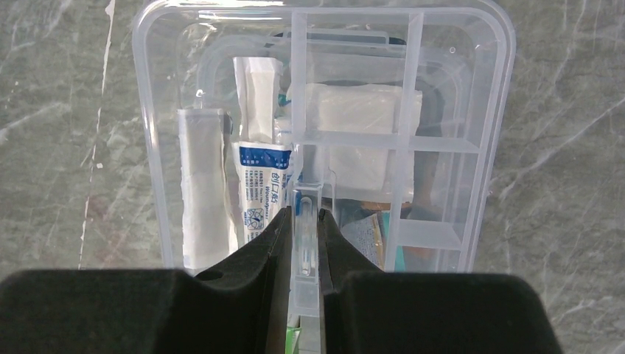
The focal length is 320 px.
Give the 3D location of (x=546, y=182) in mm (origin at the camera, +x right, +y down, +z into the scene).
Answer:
(211, 6, 293)

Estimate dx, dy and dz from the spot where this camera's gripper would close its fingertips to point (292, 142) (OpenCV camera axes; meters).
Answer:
(-0.006, -0.034, 0.005)

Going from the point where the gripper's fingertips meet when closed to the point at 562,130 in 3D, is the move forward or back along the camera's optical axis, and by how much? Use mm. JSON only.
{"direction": "forward", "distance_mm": 138}

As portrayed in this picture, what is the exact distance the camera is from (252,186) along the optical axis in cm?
15.6

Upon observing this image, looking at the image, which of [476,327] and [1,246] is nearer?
[476,327]

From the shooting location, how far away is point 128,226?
34.5 cm

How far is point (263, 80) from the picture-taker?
0.15 meters

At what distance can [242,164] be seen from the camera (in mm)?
154

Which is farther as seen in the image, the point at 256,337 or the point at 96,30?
the point at 96,30

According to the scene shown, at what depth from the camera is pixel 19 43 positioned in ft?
1.11

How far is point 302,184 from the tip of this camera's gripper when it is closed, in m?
0.02

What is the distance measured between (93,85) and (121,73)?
35 millimetres

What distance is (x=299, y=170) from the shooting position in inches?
6.23

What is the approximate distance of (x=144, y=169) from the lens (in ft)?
1.10

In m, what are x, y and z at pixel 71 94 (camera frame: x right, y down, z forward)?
(-0.264, -0.086, 0.338)

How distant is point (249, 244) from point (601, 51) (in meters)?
0.35

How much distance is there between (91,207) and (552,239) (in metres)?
0.47

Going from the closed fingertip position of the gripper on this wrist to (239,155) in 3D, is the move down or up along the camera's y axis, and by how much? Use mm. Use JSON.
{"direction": "up", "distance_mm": 28}

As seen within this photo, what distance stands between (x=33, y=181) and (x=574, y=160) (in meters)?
0.56

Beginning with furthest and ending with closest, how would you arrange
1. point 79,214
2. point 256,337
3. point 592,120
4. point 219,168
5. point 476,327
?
point 79,214 > point 592,120 > point 219,168 > point 256,337 > point 476,327

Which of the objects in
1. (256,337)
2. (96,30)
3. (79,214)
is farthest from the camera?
(79,214)

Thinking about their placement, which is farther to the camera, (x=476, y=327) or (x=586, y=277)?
(x=586, y=277)

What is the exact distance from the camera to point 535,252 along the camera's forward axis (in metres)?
0.30

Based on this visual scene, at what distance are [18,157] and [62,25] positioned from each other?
6.03 inches

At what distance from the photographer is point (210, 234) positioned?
6.50 inches

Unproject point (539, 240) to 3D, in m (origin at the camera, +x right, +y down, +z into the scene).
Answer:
(0.209, 0.061, 0.298)

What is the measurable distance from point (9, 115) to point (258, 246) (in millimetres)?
418
